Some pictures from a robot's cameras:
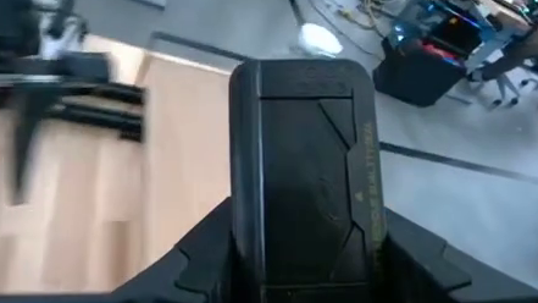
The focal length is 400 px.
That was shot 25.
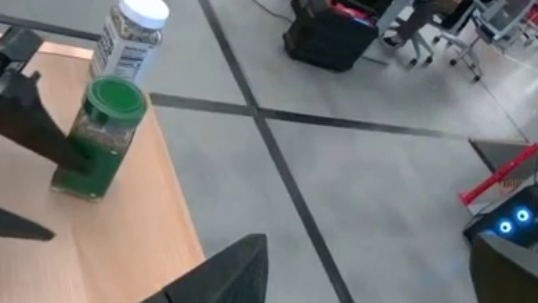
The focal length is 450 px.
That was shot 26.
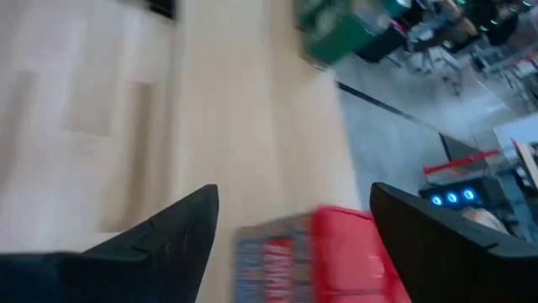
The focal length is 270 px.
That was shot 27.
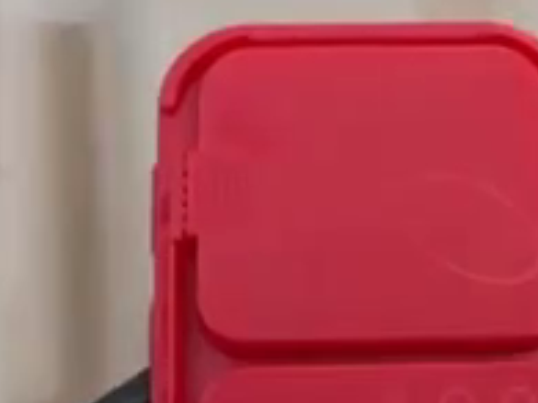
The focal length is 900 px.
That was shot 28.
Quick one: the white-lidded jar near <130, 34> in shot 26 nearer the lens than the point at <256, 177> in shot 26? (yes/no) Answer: Yes
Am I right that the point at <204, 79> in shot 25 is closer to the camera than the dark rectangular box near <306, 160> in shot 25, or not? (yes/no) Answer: No
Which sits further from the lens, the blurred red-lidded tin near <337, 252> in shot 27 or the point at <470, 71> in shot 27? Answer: The point at <470, 71> in shot 27 sits farther back.
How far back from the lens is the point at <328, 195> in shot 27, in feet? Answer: Depth: 0.8 ft.
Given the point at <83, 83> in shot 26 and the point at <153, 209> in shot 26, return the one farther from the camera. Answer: The point at <83, 83> in shot 26.
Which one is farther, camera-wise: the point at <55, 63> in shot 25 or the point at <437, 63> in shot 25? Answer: Probably the point at <437, 63> in shot 25.
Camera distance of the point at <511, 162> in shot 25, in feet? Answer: Estimated at 9.8 ft.
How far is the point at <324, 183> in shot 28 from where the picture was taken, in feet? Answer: 0.3 ft.
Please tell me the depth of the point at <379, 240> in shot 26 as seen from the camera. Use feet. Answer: 6.8 ft or so.
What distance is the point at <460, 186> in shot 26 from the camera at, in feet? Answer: I'd estimate 9.3 ft.
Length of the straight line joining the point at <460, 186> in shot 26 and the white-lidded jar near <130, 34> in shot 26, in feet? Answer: Around 9.2 ft, point to point.
